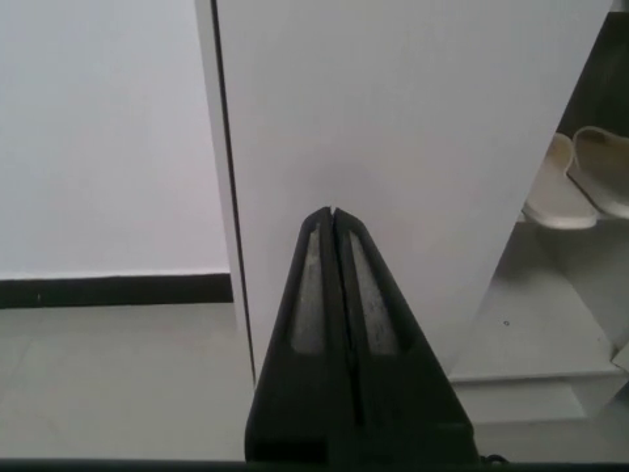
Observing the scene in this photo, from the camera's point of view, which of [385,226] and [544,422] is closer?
[385,226]

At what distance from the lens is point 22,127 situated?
1.716ft

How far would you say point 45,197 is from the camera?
0.589 metres

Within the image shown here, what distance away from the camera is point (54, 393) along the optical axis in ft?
1.998

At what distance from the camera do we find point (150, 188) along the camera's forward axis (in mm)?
591

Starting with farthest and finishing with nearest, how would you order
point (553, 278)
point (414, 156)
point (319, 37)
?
1. point (553, 278)
2. point (414, 156)
3. point (319, 37)

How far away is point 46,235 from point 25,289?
12.1 cm

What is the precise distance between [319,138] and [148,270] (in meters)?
0.504

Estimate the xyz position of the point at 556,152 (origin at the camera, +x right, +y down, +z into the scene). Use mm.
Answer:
(264, -91, 479)

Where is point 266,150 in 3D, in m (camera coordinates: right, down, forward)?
(-0.031, -0.056, 0.278)

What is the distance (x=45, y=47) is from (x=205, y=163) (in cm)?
21.7

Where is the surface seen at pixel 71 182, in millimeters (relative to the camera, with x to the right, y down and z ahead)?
(-334, -73, 576)

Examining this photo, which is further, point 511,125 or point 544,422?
point 544,422

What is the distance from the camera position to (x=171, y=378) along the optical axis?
633 mm

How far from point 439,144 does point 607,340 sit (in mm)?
441

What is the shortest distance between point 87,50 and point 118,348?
0.433m

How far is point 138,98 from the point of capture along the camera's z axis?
51.0 cm

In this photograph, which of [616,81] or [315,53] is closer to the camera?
[315,53]

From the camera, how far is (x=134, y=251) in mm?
660

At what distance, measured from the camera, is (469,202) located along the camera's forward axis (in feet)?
1.085

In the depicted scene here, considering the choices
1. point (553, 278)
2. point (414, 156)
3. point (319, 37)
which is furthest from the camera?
point (553, 278)

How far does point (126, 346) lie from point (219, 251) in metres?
0.212

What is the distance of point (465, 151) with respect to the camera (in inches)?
11.80
